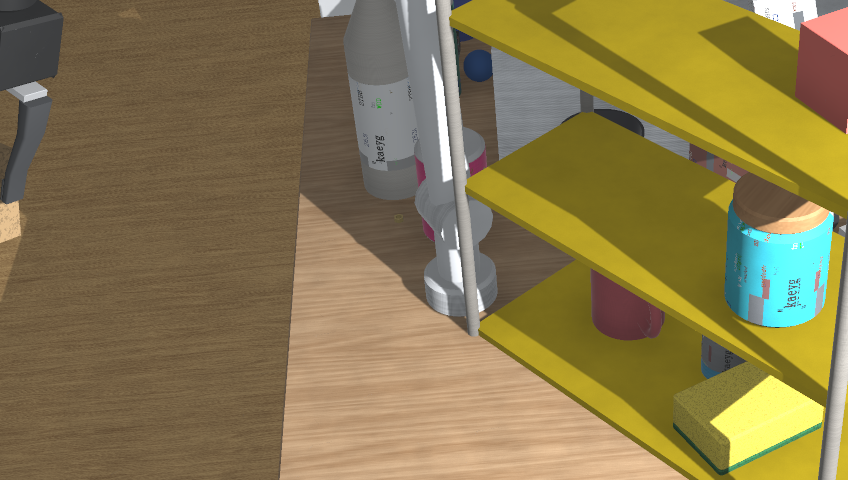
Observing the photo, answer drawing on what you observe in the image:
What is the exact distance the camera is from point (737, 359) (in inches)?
49.96

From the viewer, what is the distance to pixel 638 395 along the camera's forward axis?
4.227ft

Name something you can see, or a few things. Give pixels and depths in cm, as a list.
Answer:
- jar (775, 254): 103.9 cm

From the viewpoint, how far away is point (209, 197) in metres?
3.006

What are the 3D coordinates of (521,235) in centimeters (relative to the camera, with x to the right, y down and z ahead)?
(10.4, -0.5, 150.5)

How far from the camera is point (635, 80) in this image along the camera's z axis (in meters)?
1.067

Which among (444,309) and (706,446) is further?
(444,309)

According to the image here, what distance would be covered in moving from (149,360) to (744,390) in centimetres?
159.4

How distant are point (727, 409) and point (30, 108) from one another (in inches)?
24.53

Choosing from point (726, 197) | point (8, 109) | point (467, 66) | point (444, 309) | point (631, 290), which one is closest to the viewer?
point (631, 290)

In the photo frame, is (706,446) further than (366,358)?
No

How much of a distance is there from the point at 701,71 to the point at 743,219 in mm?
118

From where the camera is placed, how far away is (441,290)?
1.394 m

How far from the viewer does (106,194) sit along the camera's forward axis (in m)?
3.051

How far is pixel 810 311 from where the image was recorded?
1079 mm

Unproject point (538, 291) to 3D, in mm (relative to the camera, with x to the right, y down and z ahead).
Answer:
(115, 52, 1417)

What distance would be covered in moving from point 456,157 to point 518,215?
7.8 centimetres

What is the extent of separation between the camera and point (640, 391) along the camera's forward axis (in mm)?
1292
